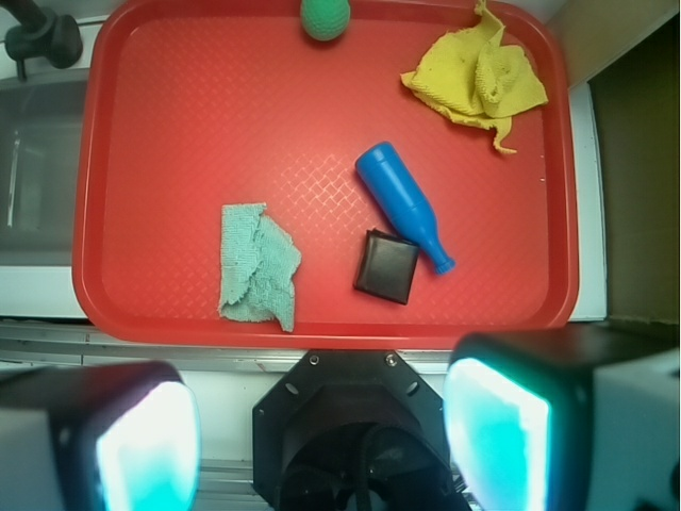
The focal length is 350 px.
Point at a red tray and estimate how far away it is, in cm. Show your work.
Location: (214, 106)
Endpoints: (79, 174), (572, 174)
Size in pixels = 572 - 79 = 493 px
Real size ≈ 41.6 cm
Depth = focal length × real size / size in pixels = 350 × 41.6 / 493 = 29.5 cm
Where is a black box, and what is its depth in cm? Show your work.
Location: (385, 267)
Endpoints: (379, 297), (394, 236)
Size in pixels = √((394 - 379)² + (297 - 236)²) = 63 px
Real size ≈ 4.8 cm
Depth = focal length × real size / size in pixels = 350 × 4.8 / 63 = 26.7 cm
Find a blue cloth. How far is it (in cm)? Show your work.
Location: (256, 265)
Endpoints: (259, 322), (262, 204)
Size in pixels = √((262 - 259)² + (322 - 204)²) = 118 px
Real size ≈ 9.2 cm
Depth = focal length × real size / size in pixels = 350 × 9.2 / 118 = 27.3 cm
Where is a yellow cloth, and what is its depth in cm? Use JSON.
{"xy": [476, 78], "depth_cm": 28.0}
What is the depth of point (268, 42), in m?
0.300
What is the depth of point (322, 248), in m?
0.290
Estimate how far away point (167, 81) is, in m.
0.296
